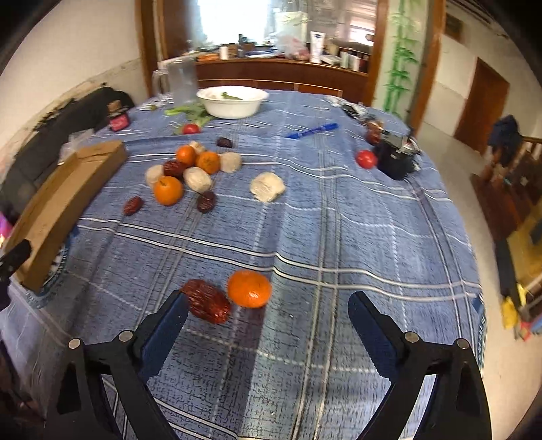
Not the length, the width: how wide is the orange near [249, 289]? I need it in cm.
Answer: 3.3 centimeters.
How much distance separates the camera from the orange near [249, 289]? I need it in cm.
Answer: 14.6 centimeters.
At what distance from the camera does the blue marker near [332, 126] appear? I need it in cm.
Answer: 36.8 centimeters.
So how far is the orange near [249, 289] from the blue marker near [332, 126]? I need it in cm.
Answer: 37.0 centimeters.
